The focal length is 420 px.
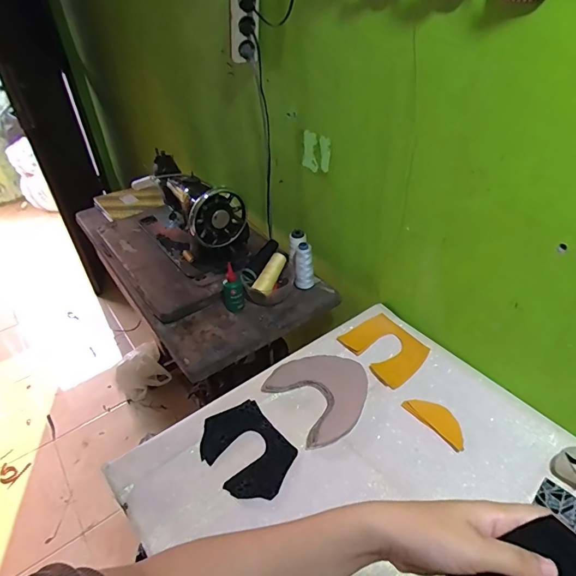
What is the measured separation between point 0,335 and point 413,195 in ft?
7.080

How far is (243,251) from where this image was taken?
1036 millimetres

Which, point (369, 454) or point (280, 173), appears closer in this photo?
point (369, 454)

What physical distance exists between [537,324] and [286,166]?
0.656 metres

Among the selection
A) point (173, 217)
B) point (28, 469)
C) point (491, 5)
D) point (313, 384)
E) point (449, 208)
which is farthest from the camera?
point (28, 469)

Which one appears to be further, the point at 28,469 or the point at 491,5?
the point at 28,469

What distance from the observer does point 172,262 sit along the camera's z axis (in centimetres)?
105.3

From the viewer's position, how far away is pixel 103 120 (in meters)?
1.983

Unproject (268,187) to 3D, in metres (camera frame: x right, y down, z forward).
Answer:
(-0.050, -0.257, 1.061)

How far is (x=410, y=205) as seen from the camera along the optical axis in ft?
2.422

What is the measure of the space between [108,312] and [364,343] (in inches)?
66.78

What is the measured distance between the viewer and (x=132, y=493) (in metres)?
0.626

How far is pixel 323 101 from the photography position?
0.811 meters

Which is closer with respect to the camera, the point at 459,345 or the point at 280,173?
the point at 459,345

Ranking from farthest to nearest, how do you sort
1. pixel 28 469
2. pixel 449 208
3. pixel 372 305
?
pixel 28 469
pixel 372 305
pixel 449 208

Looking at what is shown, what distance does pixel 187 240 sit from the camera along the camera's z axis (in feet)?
3.630

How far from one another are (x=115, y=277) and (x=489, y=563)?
3.434 ft

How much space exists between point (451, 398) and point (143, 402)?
4.183 feet

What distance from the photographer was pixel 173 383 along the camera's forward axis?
5.426 feet

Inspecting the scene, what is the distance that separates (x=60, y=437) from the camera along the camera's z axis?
59.94 inches

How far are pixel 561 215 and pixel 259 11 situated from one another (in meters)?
0.657

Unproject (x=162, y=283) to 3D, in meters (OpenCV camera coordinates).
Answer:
(-0.300, -0.011, 0.995)

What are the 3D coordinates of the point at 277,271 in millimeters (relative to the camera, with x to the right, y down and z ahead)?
(-23, -38, 953)
